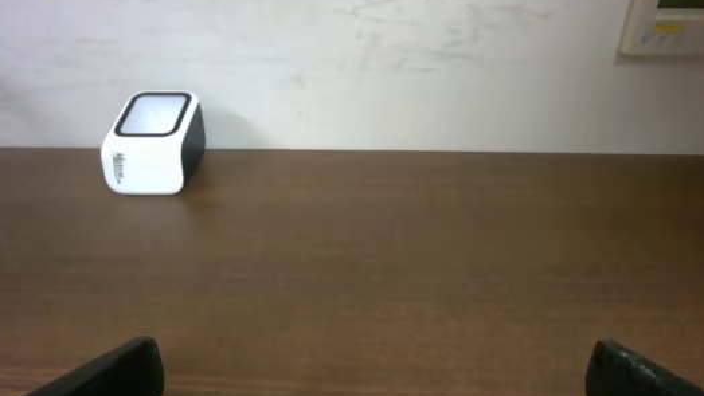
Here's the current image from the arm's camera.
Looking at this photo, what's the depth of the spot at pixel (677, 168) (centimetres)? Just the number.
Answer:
58.6
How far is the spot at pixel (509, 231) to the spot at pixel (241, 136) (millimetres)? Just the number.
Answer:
393
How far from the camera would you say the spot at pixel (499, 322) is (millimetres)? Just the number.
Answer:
331
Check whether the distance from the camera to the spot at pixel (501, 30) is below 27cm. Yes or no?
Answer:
no
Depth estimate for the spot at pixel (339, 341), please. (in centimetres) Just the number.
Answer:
31.7
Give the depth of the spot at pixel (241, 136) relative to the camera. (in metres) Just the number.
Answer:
0.633
